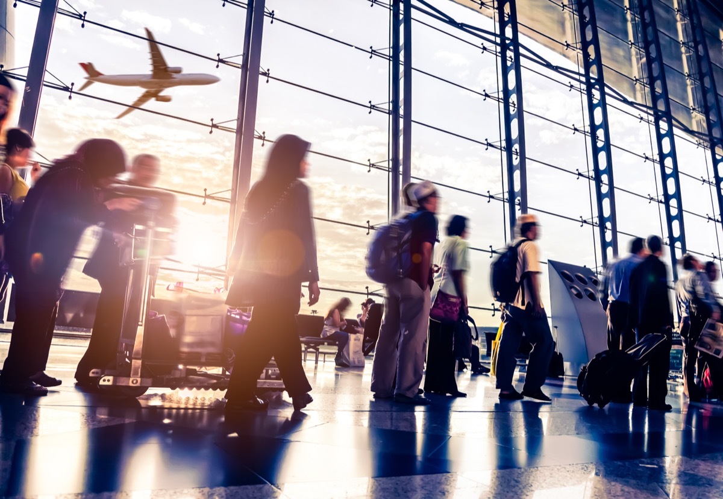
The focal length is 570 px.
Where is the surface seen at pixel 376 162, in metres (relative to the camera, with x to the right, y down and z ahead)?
(0.24, -1.41, 9.20)

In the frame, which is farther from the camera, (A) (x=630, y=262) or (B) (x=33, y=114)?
(B) (x=33, y=114)

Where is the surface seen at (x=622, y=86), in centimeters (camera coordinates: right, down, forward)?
(608, -379, 1323)

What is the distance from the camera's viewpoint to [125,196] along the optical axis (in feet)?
8.82

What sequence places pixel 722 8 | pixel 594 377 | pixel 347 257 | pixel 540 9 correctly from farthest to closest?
pixel 722 8
pixel 540 9
pixel 347 257
pixel 594 377

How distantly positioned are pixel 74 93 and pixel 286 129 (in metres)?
2.77

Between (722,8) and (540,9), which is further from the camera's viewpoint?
(722,8)

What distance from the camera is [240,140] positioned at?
25.3 feet

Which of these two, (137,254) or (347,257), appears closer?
(137,254)

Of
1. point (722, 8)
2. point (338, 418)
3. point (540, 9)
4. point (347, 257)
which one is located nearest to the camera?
point (338, 418)

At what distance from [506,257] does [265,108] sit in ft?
16.0

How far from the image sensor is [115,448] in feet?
5.29

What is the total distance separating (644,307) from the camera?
4.35 meters

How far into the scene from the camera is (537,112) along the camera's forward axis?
37.4 feet

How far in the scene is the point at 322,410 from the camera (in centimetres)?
286

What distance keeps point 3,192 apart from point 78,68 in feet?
15.2

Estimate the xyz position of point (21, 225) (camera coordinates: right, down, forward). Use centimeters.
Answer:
(-158, -11, 263)

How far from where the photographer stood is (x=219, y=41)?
7914 millimetres

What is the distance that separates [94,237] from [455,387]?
2695 mm

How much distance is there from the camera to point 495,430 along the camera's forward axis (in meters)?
2.54

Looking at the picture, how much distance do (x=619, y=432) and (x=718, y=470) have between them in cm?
90

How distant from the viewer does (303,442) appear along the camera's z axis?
75.9 inches

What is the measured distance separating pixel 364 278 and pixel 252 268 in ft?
20.9
